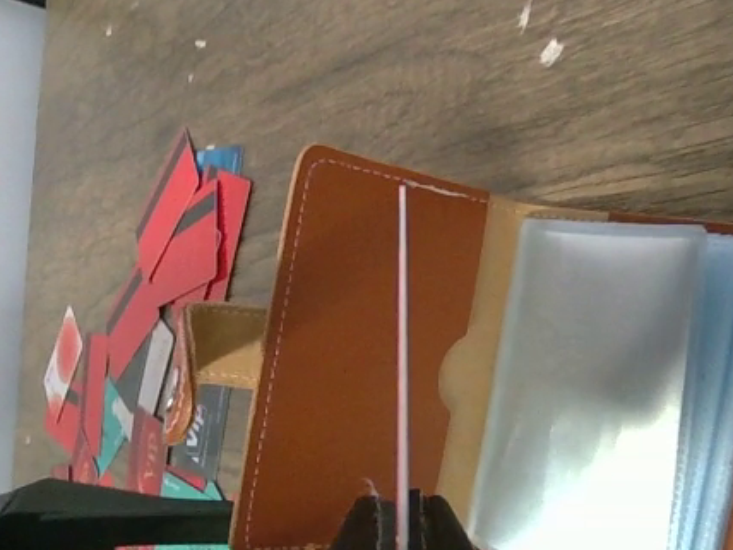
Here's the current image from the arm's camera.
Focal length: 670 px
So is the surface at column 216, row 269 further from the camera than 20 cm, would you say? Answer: Yes
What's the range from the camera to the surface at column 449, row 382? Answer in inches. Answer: 7.5 in
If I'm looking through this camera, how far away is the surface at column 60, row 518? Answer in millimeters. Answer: 184 mm
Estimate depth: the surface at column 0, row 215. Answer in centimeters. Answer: 72.6 cm
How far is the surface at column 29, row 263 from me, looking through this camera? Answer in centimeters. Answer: 67.5 cm
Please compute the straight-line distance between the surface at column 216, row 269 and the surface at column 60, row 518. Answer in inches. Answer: 7.0 in
